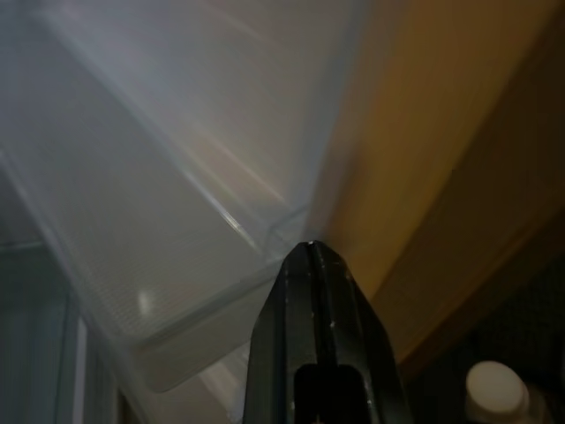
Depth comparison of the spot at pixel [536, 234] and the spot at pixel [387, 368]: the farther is the spot at pixel [536, 234].
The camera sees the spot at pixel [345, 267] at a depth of 87 millimetres.
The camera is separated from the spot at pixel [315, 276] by 85 millimetres.
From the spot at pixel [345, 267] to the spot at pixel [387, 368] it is 26 millimetres.
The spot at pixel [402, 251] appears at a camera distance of 99 millimetres.
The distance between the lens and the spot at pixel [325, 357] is 67 millimetres.
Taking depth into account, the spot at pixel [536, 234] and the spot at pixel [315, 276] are 72 millimetres apart.
